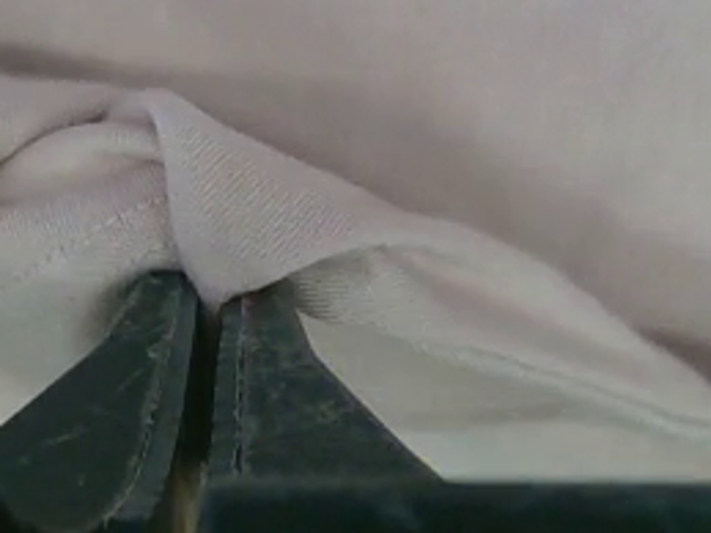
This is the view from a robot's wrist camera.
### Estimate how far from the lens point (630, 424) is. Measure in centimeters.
Somewhere near 23.1 cm.

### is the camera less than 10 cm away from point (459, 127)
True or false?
false

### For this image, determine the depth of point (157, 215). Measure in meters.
It's 0.157 m away.

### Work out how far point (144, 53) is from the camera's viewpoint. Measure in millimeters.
Around 224 mm.

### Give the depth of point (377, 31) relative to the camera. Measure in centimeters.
Approximately 22.7 cm.

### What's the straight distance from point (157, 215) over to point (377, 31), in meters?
It comes to 0.089 m.

